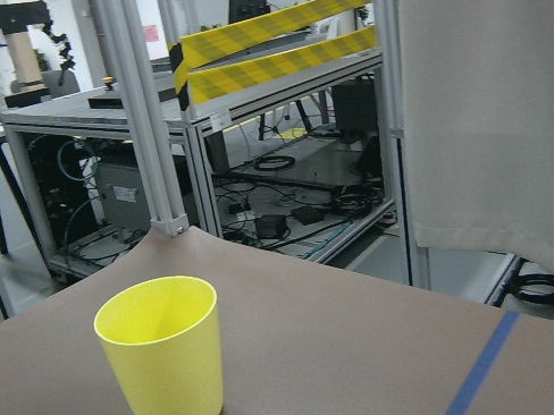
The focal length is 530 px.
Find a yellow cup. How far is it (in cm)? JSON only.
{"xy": [157, 329], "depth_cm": 38.7}
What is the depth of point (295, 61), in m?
1.887
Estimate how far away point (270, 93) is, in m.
1.751
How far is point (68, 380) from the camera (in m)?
0.422
